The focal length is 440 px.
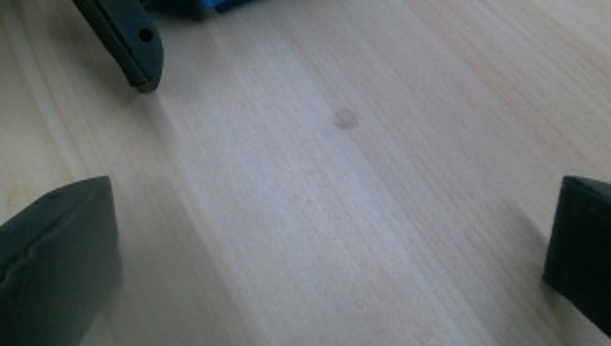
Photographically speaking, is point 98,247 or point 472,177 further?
point 472,177

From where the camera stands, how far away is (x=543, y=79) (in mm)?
121

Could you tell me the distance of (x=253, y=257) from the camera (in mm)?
98

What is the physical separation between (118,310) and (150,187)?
0.029 meters

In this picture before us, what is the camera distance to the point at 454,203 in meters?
0.104

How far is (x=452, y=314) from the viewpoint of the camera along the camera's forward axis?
0.093m

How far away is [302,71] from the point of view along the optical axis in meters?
0.121

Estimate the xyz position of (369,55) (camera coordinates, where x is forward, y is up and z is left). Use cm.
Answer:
(12.4, 3.3, -1.8)

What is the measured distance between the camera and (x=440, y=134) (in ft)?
0.369

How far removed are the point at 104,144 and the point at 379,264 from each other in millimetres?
73

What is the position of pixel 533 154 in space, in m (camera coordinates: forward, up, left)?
(0.110, 0.005, -0.056)

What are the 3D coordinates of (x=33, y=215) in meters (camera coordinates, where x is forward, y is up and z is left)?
(0.064, -0.006, 0.040)

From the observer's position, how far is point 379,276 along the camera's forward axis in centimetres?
9.6

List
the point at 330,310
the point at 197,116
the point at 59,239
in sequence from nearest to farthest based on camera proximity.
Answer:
the point at 59,239 → the point at 330,310 → the point at 197,116

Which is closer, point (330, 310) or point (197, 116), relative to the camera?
point (330, 310)

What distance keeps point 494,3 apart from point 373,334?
10.4 centimetres

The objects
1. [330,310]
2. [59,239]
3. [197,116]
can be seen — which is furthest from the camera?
[197,116]

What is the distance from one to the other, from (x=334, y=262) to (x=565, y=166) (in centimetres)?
6.2

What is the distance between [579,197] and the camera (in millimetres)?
77

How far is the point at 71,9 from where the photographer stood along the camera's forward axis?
13.0cm

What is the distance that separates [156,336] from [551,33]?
0.132m

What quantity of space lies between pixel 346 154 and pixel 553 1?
0.084 m

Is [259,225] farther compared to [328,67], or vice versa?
[328,67]
